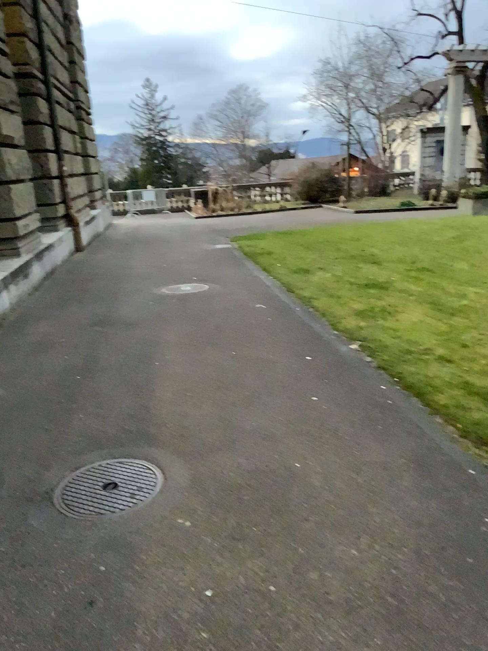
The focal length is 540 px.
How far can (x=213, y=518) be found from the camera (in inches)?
96.0

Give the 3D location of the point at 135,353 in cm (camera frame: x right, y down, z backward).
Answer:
(-95, 31, -473)

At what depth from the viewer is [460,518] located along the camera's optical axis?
2.34m

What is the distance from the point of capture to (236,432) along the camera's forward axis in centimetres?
324

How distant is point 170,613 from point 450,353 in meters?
3.12

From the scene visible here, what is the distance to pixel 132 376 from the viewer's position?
4195mm

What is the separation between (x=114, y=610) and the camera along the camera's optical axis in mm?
1936

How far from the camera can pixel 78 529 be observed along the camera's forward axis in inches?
95.0

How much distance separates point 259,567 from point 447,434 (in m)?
1.49

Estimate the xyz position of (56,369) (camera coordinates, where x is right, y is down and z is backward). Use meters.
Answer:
(-1.52, 0.41, -4.41)

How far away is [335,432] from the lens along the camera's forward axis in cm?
318

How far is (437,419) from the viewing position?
10.7 feet

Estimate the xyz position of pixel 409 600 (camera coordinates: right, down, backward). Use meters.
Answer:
(0.59, 1.00, -1.91)

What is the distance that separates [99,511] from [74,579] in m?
0.46

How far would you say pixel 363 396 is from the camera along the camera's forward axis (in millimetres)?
3656

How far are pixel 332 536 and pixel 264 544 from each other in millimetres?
291

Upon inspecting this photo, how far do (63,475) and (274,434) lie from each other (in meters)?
1.19

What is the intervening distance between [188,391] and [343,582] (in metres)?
2.06

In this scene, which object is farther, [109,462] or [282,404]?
[282,404]
